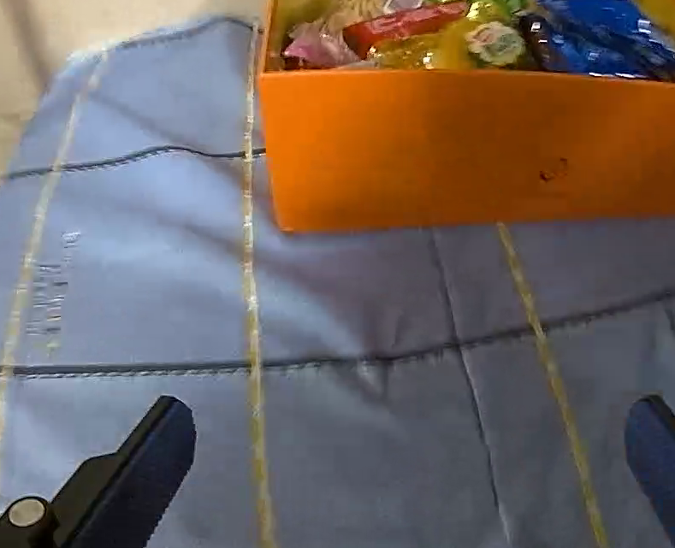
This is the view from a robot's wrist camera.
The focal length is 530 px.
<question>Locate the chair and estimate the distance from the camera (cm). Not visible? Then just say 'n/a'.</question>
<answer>n/a</answer>
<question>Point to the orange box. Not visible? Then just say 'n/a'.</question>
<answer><502, 144></answer>
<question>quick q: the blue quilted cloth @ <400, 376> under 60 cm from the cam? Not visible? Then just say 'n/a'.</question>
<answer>Yes</answer>
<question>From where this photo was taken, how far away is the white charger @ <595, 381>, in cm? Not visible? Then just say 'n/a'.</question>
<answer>n/a</answer>
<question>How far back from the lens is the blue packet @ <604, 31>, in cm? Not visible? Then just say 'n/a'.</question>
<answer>26.9</answer>
